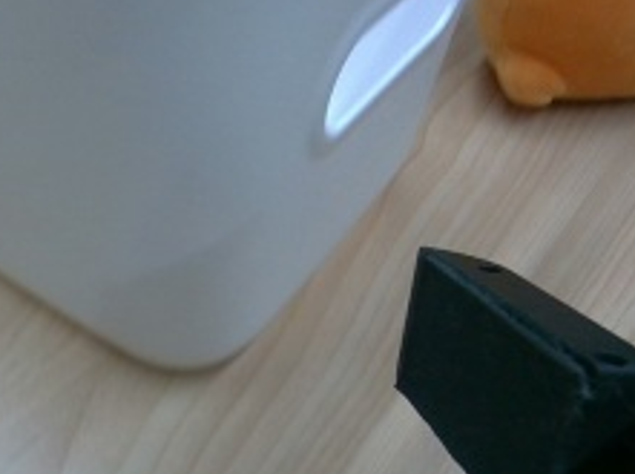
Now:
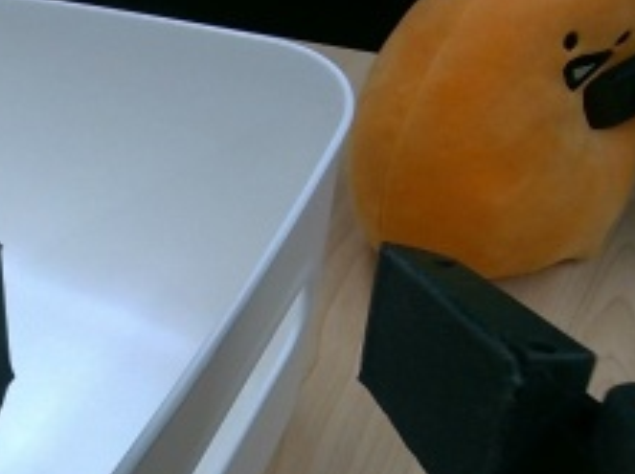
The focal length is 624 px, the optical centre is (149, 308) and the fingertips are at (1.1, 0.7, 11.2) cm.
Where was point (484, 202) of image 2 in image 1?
out of view
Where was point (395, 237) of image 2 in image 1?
[518, 36]
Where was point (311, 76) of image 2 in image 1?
out of view
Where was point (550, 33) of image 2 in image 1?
out of view
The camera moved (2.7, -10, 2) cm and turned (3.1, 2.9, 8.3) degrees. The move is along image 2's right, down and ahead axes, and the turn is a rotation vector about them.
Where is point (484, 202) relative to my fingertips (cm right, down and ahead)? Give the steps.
In image 1: out of view, so can't triangulate
Estimated depth ~ 26.0 cm
Right of the camera ~ 14.1 cm
Down from the camera ~ -4.5 cm
From the fingertips = (right, down, depth) - fingertips = (14.1, -4.5, 26.0) - (1.1, 0.7, 11.2) = (13.0, -5.2, 14.8) cm
If I closed now, would that point be between the fingertips? no
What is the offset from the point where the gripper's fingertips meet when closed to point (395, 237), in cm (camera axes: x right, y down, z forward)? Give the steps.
In image 1: (518, 36)
Lens distortion: small
With the camera's turn undone = (518, 36) rotated by (-3.1, -2.9, -8.3) degrees = (431, 36)
Disparity in y = 36 - 237 = -201 px
Pixels from centre = 36 - 308 = -272 px
Depth = (focal length * move down - pixels from centre * move ahead) / disparity = (624 * (-10) - (-272) * 2) / (-201) = (-6240 - (-544)) / (-201) = -5696 / (-201) = 28.3 cm
Right of the camera = (x - centre x) * depth / focal length = (395 - 149) * 28.3 / 624 = 11.2 cm
Down from the camera = (y - centre y) * depth / focal length = (237 - 308) * 28.3 / 624 = -3.2 cm
From the fingertips = (right, down, depth) - fingertips = (11.2, -3.2, 28.3) - (1.1, 0.7, 11.2) = (10.1, -3.9, 17.1) cm
If I closed now, would that point be between the fingertips? no
